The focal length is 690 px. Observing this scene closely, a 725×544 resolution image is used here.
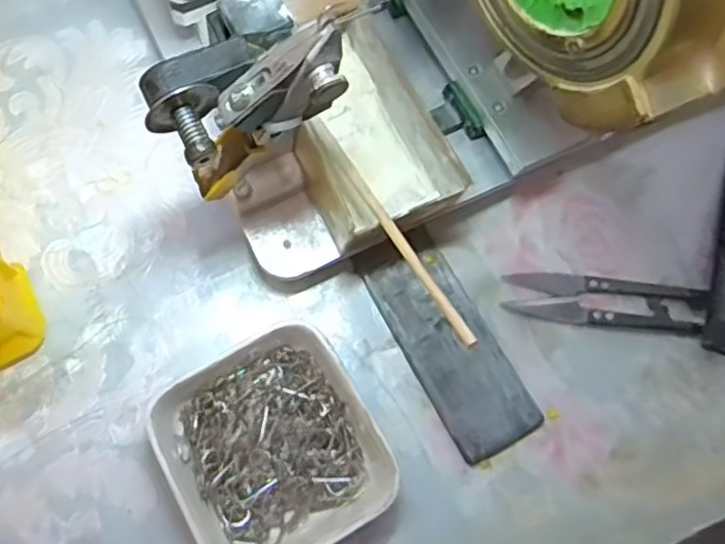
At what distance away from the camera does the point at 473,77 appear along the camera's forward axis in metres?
0.312

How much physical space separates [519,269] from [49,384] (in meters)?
0.218

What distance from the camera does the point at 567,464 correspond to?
1.049 feet

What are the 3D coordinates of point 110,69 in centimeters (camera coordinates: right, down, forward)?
(-13.1, -10.5, 33.3)

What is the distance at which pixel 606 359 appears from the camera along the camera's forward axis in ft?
1.081

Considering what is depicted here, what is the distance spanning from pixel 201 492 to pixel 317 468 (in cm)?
4.8

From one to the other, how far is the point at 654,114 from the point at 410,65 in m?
0.152

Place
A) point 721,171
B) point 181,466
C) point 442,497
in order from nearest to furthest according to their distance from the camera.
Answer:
point 181,466
point 442,497
point 721,171

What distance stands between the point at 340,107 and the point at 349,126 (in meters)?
0.011

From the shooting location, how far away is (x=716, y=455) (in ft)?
1.076

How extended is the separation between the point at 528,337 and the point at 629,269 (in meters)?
0.056

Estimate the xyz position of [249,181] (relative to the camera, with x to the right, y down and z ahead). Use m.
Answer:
(-0.050, -0.040, 0.298)

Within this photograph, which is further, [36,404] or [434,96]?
[434,96]

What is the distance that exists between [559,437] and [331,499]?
0.331 ft

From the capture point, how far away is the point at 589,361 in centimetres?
32.9

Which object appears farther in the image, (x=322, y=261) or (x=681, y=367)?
(x=681, y=367)

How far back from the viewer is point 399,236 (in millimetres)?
272

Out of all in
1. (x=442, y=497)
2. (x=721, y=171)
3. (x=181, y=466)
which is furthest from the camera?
(x=721, y=171)

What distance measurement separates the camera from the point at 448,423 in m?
0.314

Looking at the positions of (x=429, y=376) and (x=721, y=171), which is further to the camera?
(x=721, y=171)

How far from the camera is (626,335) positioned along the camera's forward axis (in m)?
0.331

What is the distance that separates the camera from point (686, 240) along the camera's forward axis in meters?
0.348

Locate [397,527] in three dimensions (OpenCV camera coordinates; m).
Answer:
(0.011, 0.101, 0.302)
